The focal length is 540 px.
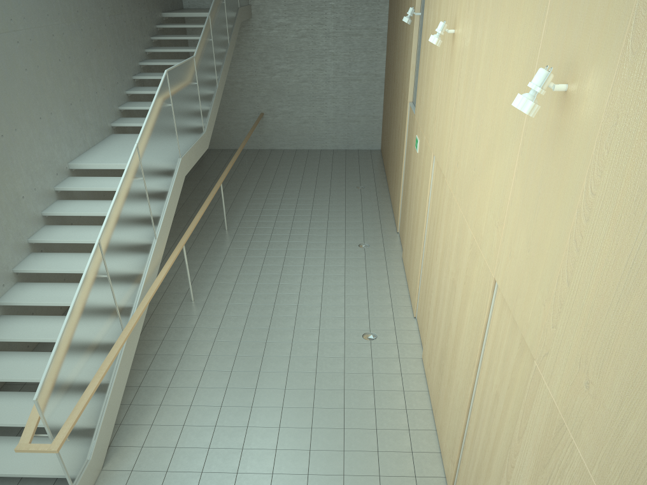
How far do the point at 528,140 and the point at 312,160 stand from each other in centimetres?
1154

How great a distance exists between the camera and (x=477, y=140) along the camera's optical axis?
4.28 metres

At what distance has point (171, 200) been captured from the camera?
732cm

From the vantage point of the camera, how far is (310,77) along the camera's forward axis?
14.9 meters

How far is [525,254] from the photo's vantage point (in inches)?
116

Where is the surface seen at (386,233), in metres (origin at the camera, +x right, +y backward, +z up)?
(1.11, -9.98, 0.14)

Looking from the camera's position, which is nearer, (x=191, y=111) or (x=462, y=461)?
(x=462, y=461)

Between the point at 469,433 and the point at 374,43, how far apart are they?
1221 cm

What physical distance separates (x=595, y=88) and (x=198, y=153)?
7.14m

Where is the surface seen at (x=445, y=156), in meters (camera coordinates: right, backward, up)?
(1.16, -5.59, 0.77)

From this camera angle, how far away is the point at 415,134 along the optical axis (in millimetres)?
8046

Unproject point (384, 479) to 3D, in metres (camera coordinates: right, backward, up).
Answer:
(0.55, -4.45, -2.04)

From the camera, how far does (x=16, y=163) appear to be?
6717 millimetres

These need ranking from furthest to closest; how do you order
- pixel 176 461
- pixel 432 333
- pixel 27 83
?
pixel 27 83 → pixel 432 333 → pixel 176 461

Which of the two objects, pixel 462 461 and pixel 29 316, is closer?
pixel 462 461

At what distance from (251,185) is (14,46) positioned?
5990mm

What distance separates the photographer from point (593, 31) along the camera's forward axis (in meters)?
2.44

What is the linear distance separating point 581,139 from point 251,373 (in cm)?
444

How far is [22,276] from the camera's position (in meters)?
6.50

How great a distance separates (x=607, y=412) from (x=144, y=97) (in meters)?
10.9

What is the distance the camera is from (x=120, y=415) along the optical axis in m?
5.30

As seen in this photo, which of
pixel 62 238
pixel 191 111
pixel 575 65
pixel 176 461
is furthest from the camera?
pixel 191 111
